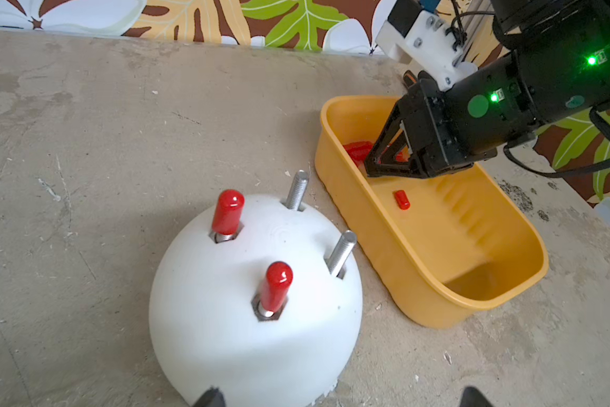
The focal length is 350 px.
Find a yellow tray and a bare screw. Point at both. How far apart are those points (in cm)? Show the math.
Yellow tray: at (456, 253), depth ≈ 38.7 cm
Bare screw: at (298, 187), depth ≈ 18.2 cm
Difference across the image ≈ 15.5 cm
Depth difference = 38.7 - 18.2 = 20.5 cm
Total distance = √(difference across the image² + depth difference²) = √(15.5² + 20.5²) = 25.7 cm
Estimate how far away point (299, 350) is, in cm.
15.9
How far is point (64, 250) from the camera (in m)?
0.246
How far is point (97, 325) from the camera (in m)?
0.226
